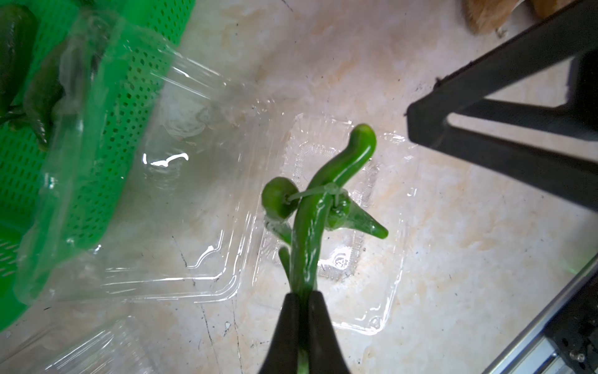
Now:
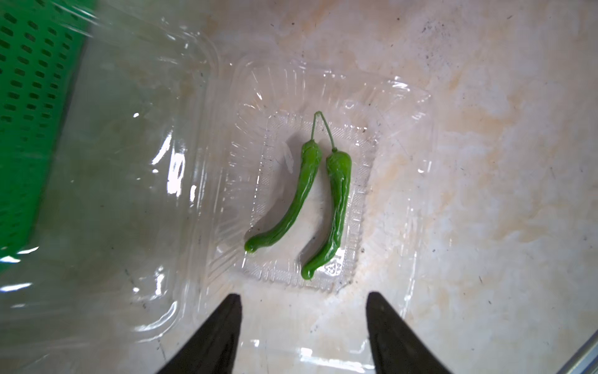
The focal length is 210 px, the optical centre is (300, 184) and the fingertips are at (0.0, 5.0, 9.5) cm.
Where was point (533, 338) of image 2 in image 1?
[487, 323]
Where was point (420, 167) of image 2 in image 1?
[408, 192]
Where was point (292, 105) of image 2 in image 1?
[318, 138]
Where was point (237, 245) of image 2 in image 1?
[270, 242]
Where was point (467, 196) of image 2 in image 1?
[442, 213]
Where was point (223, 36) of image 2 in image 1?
[270, 81]
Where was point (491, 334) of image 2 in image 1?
[456, 319]
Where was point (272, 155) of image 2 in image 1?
[300, 173]
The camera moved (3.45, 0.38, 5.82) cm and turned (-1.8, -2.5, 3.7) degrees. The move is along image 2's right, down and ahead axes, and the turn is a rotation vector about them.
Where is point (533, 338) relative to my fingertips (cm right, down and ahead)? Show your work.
In image 1: (487, 323)
Lens distortion: small
Without the rotation = (487, 323) rotated by (1.8, 2.5, -3.7) degrees = (509, 306)
Parallax in y = 306 - 338 = -32 px
Pixels from centre = 306 - 184 = 122 px
Depth = (focal length × move down - pixels from centre × move ahead) / parallax = (210 × 0.38 - 122 × 5.82) / (-32) = (79.8 - 710.04) / (-32) = -630.24 / (-32) = 19.7 cm
Right of the camera ≈ 22.0 cm
Down from the camera ≈ 13.6 cm
Offset = (right, down, depth) - fingertips = (22.0, 13.6, 19.7) - (0.0, 5.0, 9.5) = (22.0, 8.6, 10.2) cm
If I closed now, would that point be between the fingertips? no
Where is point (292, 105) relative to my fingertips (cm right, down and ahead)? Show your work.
In image 1: (318, 138)
Lens distortion: small
Without the rotation = (318, 138) rotated by (1.8, 2.5, -3.7) degrees = (324, 129)
Parallax in x = 324 - 292 = 32 px
Pixels from centre = 324 - 300 = 24 px
Depth = (focal length × move right - pixels from centre × move ahead) / parallax = (210 × 3.45 - 24 × 5.82) / 32 = (724.5 - 139.68) / 32 = 584.82 / 32 = 18.3 cm
Right of the camera ≈ -0.7 cm
Down from the camera ≈ -6.5 cm
Offset = (right, down, depth) - fingertips = (-0.7, -6.5, 18.3) - (0.0, 5.0, 9.5) = (-0.7, -11.5, 8.8) cm
If I closed now, would that point be between the fingertips? no
